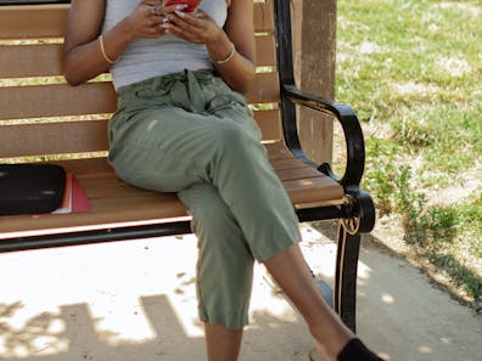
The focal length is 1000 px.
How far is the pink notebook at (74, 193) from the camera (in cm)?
309.8
